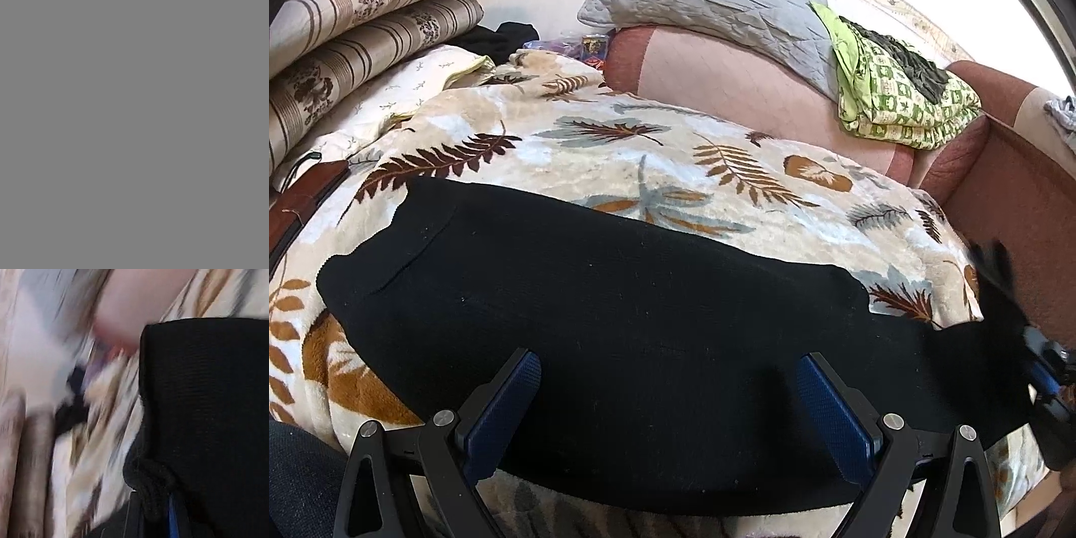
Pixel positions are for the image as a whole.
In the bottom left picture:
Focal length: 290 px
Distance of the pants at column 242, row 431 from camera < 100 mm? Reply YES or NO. NO
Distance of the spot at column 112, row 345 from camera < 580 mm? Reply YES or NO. NO
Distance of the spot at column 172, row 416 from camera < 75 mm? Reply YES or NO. NO
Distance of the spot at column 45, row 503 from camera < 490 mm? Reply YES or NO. NO
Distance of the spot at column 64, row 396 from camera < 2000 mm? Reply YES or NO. YES
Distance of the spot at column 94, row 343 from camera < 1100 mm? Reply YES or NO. YES
